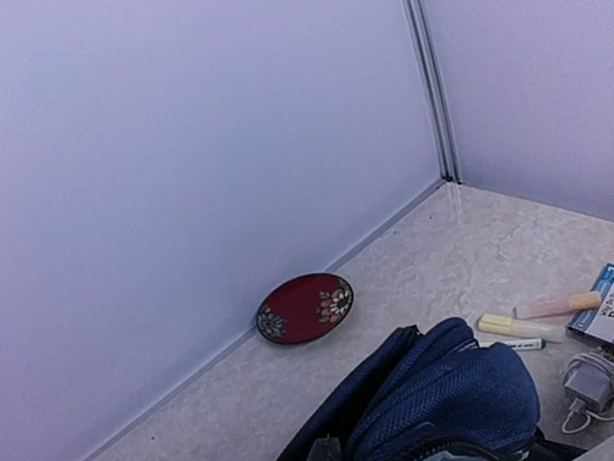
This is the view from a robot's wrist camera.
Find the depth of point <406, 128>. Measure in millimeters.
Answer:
835 mm
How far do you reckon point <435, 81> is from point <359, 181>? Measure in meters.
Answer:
0.279 m
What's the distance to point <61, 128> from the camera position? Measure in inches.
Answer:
18.7 in
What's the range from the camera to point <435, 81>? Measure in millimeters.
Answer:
832 mm
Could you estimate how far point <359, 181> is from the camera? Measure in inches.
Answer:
31.1 in
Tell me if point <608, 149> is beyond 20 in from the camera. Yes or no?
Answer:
yes
